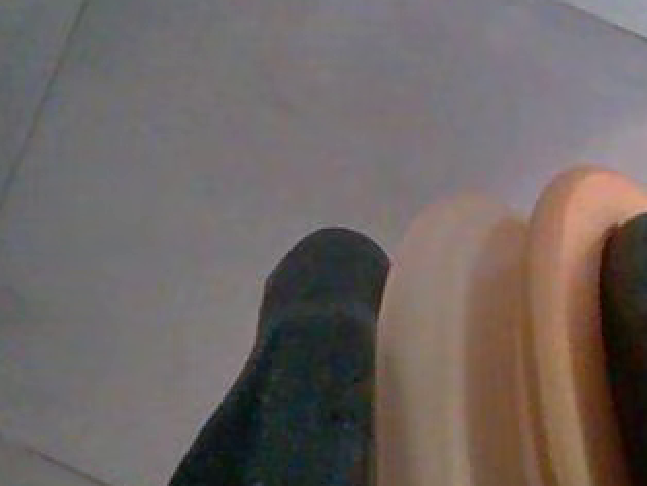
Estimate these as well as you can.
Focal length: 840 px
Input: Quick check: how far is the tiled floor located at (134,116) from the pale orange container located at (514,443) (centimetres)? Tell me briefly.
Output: ~63.3 centimetres
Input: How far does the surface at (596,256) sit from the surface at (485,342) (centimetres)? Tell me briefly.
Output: approx 1.8 centimetres
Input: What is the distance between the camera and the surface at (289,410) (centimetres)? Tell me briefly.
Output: 6.6 centimetres.
